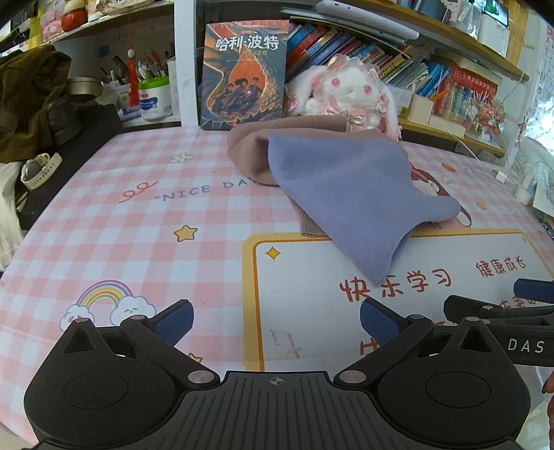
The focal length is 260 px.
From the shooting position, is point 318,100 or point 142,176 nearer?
point 142,176

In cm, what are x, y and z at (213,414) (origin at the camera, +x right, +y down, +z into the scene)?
(-1.4, 3.8, 4.5)

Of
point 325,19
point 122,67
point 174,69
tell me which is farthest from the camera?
point 122,67

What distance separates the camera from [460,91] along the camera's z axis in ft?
1.627

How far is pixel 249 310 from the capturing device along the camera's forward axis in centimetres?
20.6

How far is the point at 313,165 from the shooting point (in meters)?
0.276

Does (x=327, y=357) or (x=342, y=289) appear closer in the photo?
(x=327, y=357)

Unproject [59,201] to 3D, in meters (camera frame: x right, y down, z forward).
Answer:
(-0.344, -0.059, 0.295)

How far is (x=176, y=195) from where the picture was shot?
12.37 inches

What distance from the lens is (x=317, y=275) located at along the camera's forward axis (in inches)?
9.33

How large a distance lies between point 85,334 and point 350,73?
50.3cm

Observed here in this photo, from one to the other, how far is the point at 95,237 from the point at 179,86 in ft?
1.183

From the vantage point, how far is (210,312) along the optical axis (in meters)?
0.201

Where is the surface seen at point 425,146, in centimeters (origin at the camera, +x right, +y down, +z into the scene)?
(36.5, -23.0, 53.9)

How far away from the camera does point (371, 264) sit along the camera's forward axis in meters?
0.221

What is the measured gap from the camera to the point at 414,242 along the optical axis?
0.279 m

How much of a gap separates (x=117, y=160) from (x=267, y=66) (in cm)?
32.2

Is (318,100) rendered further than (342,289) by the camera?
Yes

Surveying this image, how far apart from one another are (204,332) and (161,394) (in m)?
0.148

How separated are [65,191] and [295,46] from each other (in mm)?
544

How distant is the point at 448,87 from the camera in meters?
0.497

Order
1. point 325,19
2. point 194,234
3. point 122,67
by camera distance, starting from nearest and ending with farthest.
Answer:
point 194,234 → point 325,19 → point 122,67

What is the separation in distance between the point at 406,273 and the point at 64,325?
34.2 cm
